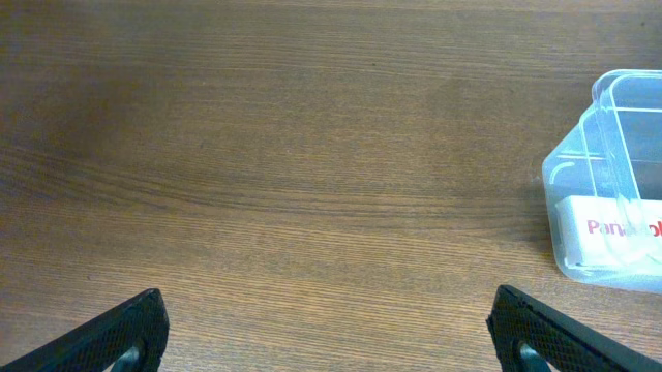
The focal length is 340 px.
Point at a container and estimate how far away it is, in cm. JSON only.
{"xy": [603, 164], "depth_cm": 23.0}
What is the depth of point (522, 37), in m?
0.380
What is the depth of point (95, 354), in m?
0.067
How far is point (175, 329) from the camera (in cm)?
27.2
